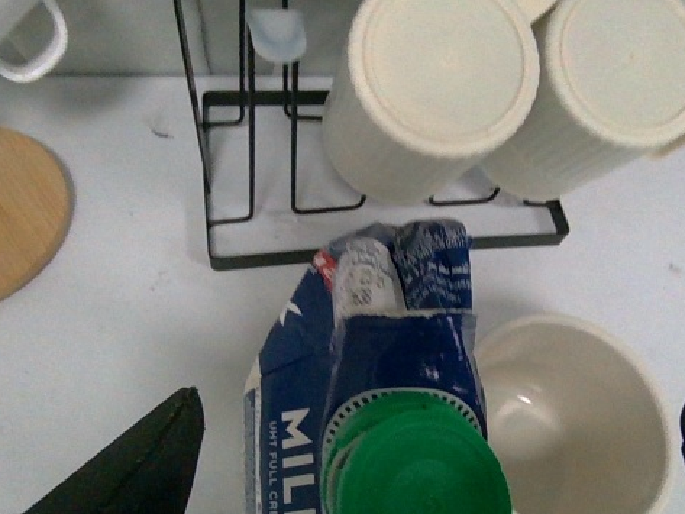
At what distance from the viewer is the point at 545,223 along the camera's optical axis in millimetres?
382

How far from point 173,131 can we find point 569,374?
0.934 feet

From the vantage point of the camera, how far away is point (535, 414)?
30.3 centimetres

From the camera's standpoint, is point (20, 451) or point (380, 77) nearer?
point (380, 77)

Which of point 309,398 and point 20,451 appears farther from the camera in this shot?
point 20,451

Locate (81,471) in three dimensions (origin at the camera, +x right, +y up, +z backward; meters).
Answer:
(-0.034, -0.028, -0.077)

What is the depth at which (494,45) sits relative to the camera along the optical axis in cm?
21.8

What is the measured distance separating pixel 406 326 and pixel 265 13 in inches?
5.94

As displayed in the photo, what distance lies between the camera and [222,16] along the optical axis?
1.165 feet

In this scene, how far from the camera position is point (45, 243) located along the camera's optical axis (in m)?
0.323

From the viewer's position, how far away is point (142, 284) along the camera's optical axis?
0.330 metres

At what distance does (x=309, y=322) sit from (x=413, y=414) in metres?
0.090

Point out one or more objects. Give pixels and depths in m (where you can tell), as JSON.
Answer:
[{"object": "black wire rack", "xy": [252, 165]}, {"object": "cup", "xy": [581, 423], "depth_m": 0.283}]

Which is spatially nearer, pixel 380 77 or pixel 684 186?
pixel 380 77

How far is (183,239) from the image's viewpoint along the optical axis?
34.8 centimetres

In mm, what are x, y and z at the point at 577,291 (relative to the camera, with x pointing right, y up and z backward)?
(150, -22, -359)

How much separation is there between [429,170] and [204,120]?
8.03 inches

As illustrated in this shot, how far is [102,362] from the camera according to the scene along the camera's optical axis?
0.305 metres
